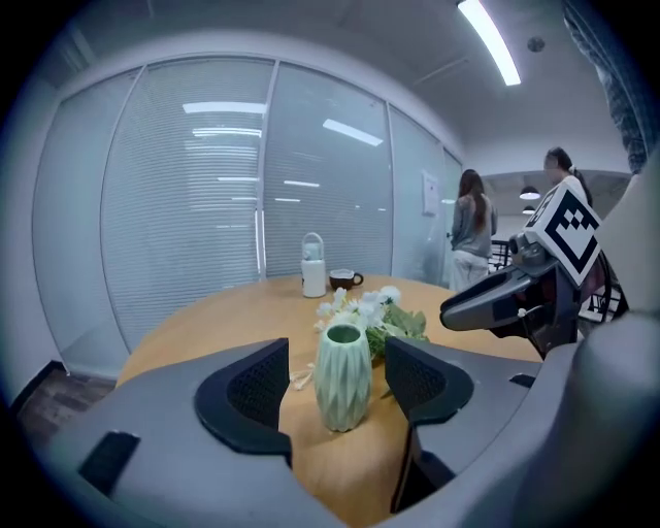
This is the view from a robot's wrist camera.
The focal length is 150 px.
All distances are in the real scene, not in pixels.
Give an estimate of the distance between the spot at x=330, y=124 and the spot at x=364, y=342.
133.5cm
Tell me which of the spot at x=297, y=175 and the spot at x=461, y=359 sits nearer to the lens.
the spot at x=461, y=359
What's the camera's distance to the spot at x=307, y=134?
85.4cm
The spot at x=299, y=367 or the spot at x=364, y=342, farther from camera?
the spot at x=299, y=367
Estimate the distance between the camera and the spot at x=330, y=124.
90.8cm
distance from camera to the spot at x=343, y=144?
98.4cm
